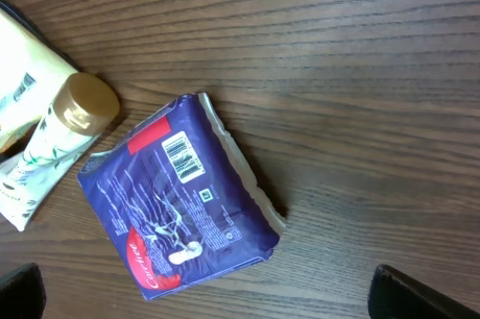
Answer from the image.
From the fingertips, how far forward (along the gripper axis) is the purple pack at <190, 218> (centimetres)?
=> It's 13 cm.
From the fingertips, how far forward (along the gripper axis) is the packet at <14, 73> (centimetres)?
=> It's 23 cm.
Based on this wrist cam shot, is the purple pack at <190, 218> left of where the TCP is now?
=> yes
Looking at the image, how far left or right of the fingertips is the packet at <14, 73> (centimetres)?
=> About 17 cm left.
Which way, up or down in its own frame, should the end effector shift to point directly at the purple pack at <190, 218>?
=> Shift down.
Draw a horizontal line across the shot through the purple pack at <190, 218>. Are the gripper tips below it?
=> Yes.
